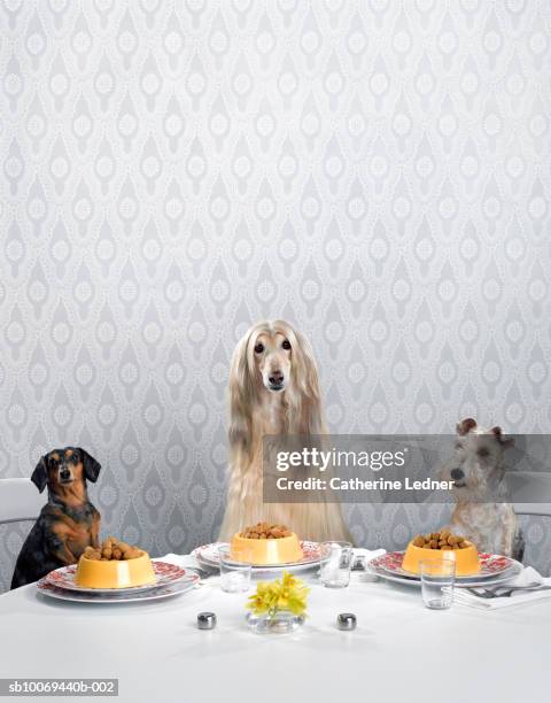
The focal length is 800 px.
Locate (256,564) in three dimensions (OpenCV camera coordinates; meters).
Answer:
(-0.04, 0.47, 1.74)

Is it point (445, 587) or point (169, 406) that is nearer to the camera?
point (445, 587)

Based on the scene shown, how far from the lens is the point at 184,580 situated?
1642 mm

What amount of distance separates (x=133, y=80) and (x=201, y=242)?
71 centimetres

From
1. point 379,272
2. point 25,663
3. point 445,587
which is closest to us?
point 25,663

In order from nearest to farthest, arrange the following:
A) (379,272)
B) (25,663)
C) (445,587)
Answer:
1. (25,663)
2. (445,587)
3. (379,272)

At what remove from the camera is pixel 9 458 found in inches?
129

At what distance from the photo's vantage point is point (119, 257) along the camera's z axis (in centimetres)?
324

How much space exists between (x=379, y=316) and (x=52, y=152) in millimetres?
1494

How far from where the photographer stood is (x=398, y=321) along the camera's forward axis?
3.21 m

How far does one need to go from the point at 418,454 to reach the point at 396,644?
198cm

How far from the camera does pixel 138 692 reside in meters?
1.11

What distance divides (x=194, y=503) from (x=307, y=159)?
57.8 inches

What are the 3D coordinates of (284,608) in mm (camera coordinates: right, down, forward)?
(15, 439, 1361)

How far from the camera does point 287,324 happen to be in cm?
256

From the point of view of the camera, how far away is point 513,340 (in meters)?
3.21

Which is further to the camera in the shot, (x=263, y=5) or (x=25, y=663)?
(x=263, y=5)

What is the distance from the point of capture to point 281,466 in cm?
245

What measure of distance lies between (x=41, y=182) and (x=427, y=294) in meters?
1.64

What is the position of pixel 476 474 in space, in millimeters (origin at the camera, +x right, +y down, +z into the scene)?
(571, 350, 2254)

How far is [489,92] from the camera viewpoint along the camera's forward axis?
319 cm

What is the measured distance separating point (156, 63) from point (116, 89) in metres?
0.19

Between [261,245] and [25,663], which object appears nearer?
[25,663]
